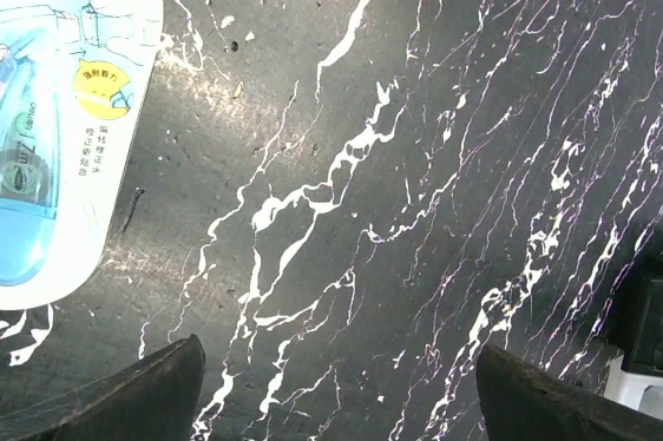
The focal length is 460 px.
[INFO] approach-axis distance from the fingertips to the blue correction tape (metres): 0.064
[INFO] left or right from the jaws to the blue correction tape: left
